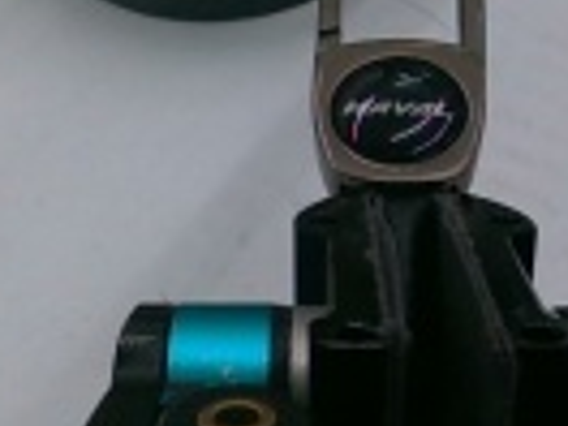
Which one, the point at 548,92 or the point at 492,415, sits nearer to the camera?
the point at 492,415

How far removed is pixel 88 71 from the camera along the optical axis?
31.0 centimetres

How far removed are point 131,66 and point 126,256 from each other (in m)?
0.07

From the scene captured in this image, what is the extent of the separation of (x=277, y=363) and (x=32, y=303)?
0.21m

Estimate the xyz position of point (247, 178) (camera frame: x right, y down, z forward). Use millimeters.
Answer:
(-11, -11, 290)

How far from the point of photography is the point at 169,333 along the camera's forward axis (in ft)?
0.29

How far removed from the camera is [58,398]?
26.7 centimetres

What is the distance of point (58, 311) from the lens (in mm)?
277

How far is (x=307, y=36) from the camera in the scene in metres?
0.31

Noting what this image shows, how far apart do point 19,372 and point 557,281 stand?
15.8 cm

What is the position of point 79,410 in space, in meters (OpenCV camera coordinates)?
(-0.058, 0.056, 0.265)

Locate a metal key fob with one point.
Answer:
[393, 92]

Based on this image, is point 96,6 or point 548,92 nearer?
point 548,92

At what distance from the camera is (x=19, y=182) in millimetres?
295

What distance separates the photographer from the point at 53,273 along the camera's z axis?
0.926ft

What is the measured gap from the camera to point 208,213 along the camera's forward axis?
0.29 metres
